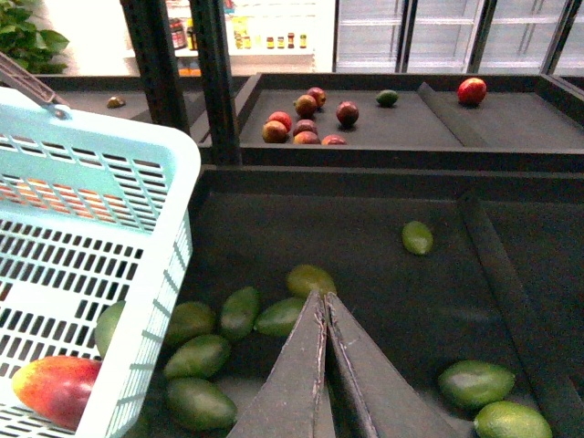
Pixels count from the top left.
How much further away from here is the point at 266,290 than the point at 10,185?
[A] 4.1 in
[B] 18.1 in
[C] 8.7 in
[C]

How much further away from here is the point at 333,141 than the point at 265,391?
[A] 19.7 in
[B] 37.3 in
[B]

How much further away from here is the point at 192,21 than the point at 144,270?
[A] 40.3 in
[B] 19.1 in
[B]

